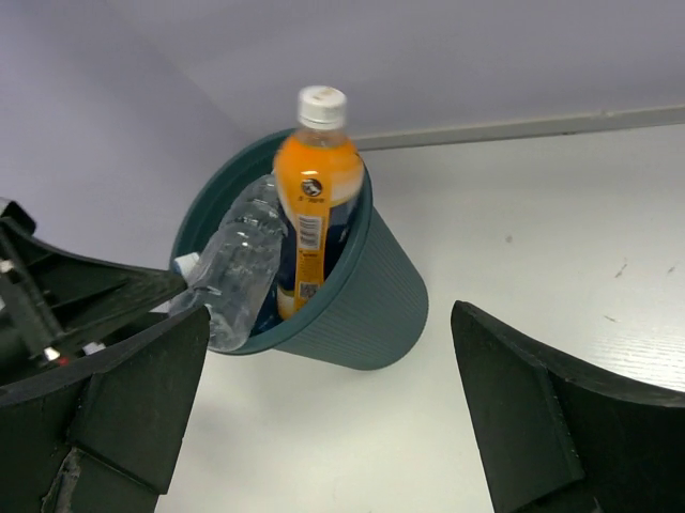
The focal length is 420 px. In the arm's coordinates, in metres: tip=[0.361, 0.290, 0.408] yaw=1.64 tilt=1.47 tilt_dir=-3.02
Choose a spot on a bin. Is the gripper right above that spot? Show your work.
Bin: at (362, 321)
Spot straight below the gripper: (528, 455)
Error right in the picture ≈ -0.098 m
Error up in the picture ≈ 0.108 m
Picture right, in the arm's axes = (cos(yaw), sin(yaw)) = (cos(1.64), sin(1.64)) = (-0.069, 0.998)
Picture up, in the arm's axes = (-sin(yaw), cos(yaw)) = (-0.998, -0.069)
Move = error right × picture right + error up × picture up = -0.098 × (-0.069, 0.998) + 0.108 × (-0.998, -0.069) = (-0.101, -0.105) m
Target = tip + move = (0.361, 0.290) + (-0.101, -0.105) = (0.260, 0.185) m
Distance to move = √((-0.101)² + (-0.105)²) = 0.146 m
Lined up (within 0.02 m)? 0.146 ≥ 0.02, so no
